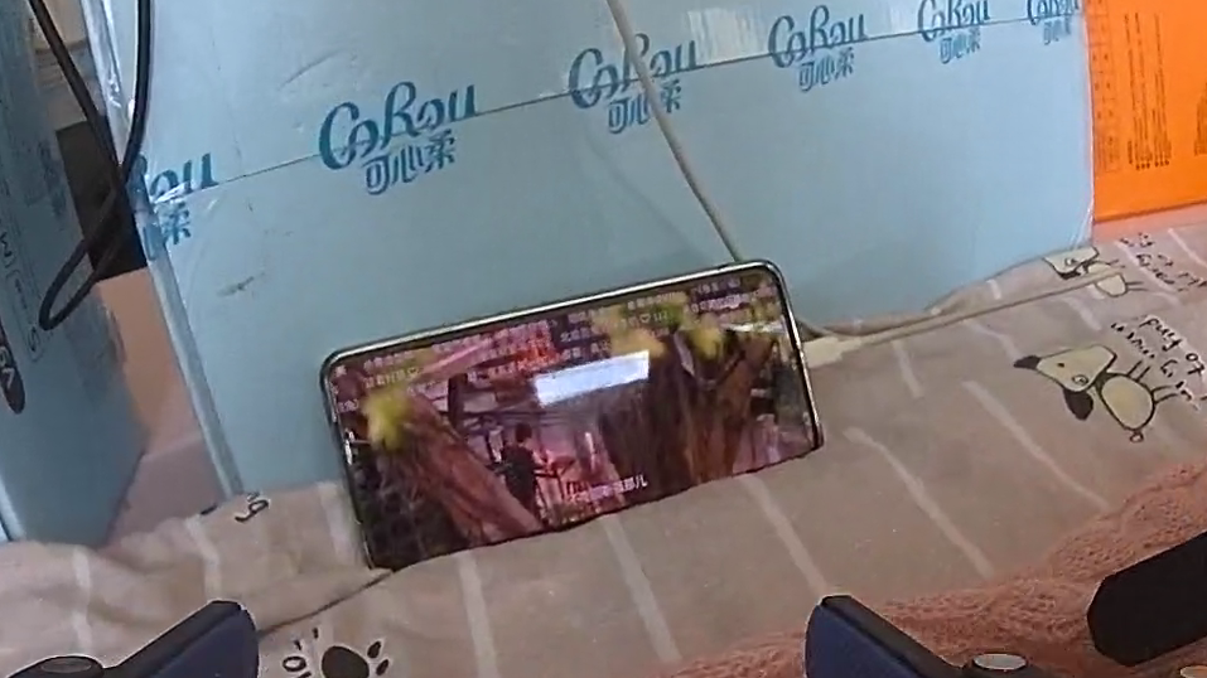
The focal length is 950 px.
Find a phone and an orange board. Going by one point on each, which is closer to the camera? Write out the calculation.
Phone: at (546, 417), depth ≈ 29.6 cm
Orange board: at (1163, 13), depth ≈ 46.2 cm
Depths: 29.6 < 46.2
Closer to the camera: phone
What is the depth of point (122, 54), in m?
0.240
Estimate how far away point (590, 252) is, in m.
0.316
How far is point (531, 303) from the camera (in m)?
0.312
